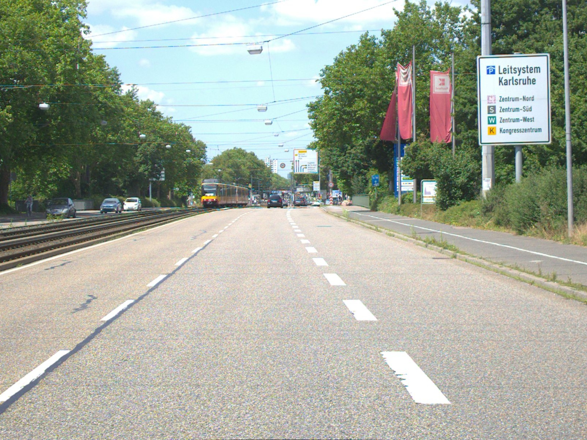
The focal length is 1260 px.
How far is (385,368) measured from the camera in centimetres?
1068

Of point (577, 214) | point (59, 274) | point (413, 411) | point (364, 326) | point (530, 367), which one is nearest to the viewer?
point (413, 411)

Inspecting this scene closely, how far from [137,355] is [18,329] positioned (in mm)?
2677

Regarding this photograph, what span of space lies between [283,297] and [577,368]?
281 inches

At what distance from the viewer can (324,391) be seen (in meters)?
9.49

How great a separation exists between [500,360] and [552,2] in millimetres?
59862

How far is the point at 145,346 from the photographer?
40.3 feet

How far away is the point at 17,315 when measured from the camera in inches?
588

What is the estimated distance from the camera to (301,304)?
16561mm

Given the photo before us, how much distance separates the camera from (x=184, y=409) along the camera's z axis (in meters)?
8.68

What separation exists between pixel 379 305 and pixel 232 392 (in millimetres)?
7270

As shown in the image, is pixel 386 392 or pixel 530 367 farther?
pixel 530 367

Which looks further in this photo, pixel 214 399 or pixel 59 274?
pixel 59 274

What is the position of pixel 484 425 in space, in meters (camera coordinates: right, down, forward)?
(1.24, 1.32, 8.16)

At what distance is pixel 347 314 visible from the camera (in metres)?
15.2

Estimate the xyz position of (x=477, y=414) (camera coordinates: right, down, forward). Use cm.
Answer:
(124, 131, 851)

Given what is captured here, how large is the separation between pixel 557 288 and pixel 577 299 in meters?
2.24

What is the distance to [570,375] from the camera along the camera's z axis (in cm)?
1031

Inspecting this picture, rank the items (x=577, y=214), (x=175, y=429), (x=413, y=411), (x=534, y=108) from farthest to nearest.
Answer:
(x=534, y=108)
(x=577, y=214)
(x=413, y=411)
(x=175, y=429)

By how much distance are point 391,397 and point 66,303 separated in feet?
27.1

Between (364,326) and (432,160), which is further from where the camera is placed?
(432,160)

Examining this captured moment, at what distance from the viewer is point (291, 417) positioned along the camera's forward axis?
8.37m

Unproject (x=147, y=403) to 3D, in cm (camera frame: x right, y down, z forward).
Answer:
(-103, 129, 885)
